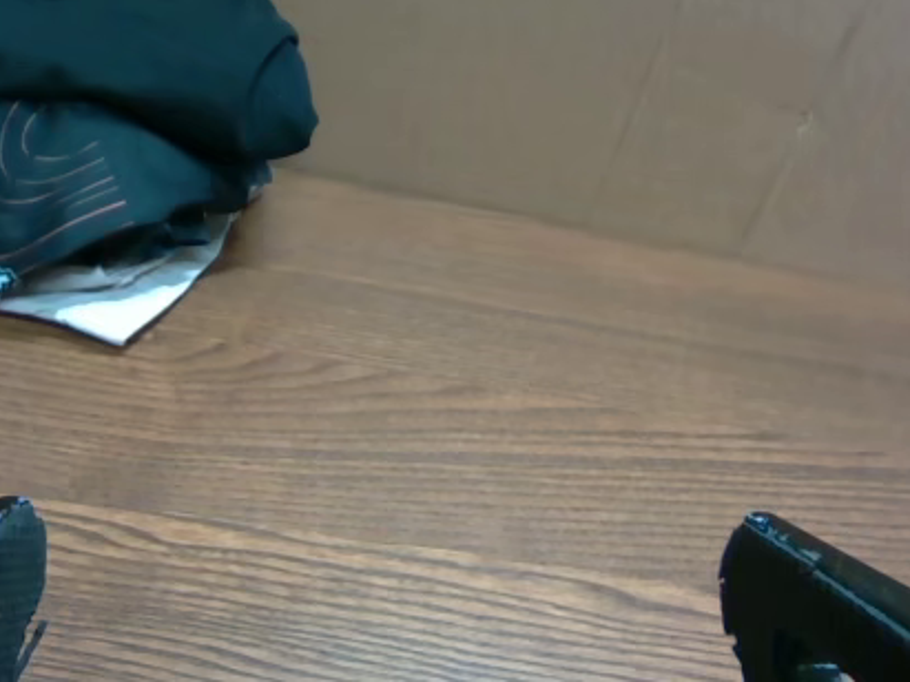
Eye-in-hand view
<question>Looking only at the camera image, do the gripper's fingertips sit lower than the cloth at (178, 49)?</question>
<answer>Yes.</answer>
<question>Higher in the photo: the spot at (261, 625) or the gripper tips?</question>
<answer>The gripper tips.</answer>
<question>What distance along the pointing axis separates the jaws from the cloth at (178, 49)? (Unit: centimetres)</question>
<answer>33.2 centimetres.</answer>
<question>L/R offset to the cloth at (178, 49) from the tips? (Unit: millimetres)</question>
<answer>Left 114 millimetres.</answer>
